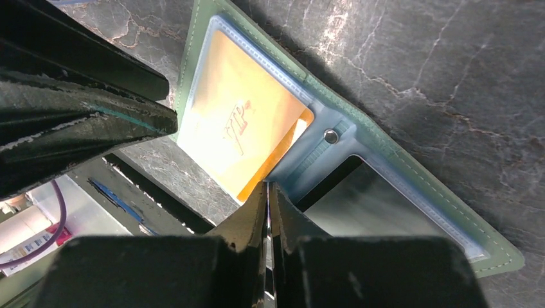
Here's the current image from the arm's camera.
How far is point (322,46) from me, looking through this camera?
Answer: 10.2 cm.
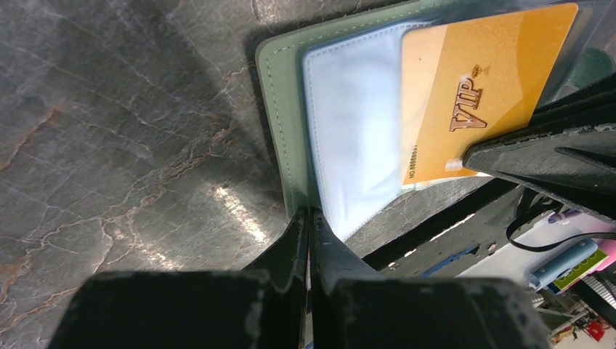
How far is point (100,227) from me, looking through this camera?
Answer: 11.1 cm.
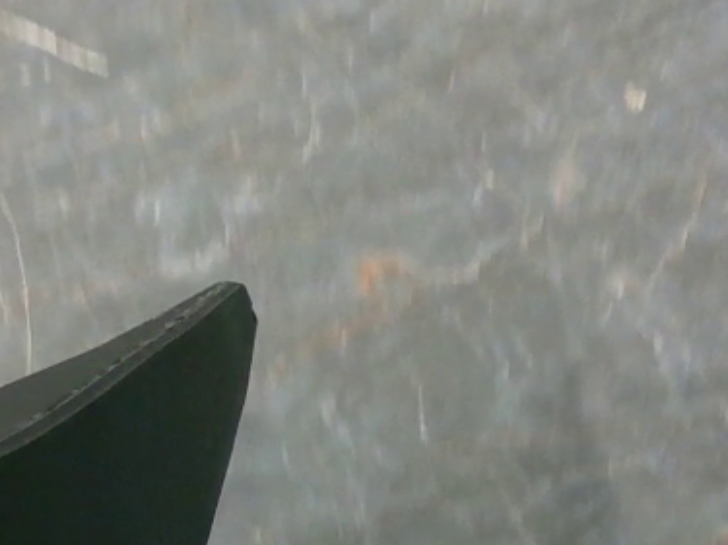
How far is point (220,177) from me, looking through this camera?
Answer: 29.9 cm.
